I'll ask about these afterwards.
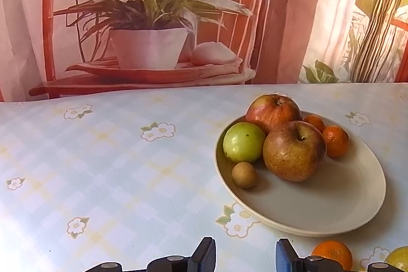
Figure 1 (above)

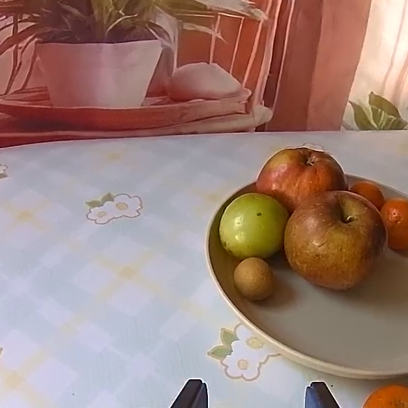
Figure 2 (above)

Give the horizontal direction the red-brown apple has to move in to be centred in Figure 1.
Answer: left
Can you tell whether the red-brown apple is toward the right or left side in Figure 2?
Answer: right
